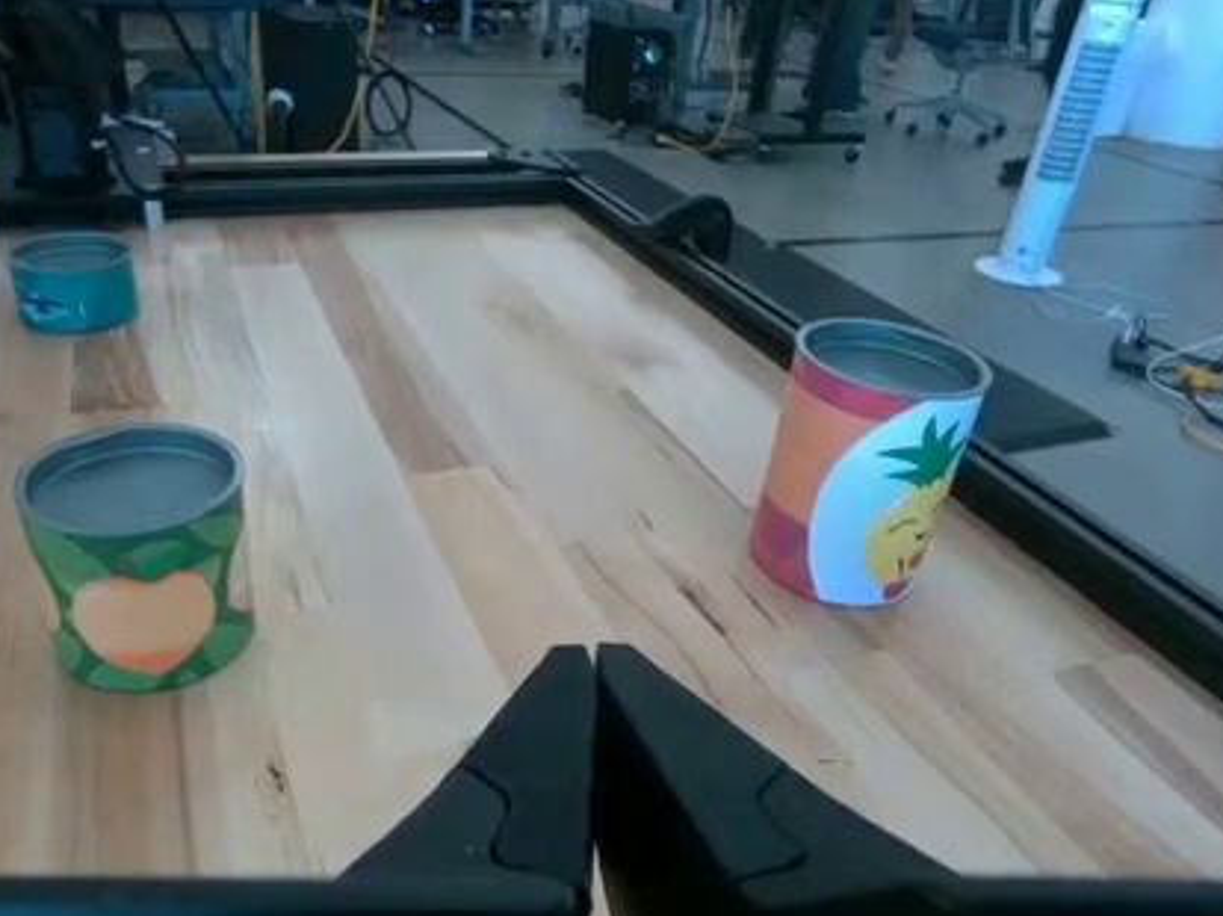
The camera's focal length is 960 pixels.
For a two-finger grasp, how wide is the small blue can?
A) 0.060 metres
B) 0.036 metres
C) 0.022 metres
-> A
Distance of the small blue can from the lens?
A) 0.511 metres
B) 0.996 metres
-> A
